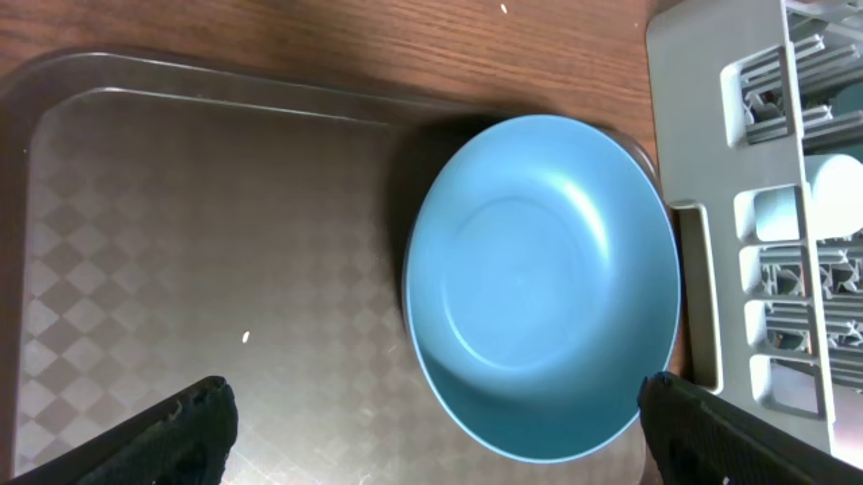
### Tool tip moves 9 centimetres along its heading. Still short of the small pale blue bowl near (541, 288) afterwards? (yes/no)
Yes

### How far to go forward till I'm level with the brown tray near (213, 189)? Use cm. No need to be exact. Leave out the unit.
15

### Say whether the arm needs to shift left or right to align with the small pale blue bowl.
right

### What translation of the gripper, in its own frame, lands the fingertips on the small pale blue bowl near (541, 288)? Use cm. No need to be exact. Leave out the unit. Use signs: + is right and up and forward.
8, -9, 19

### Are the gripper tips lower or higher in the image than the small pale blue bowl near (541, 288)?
Lower

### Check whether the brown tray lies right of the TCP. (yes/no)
No

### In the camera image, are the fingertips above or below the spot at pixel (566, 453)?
Above

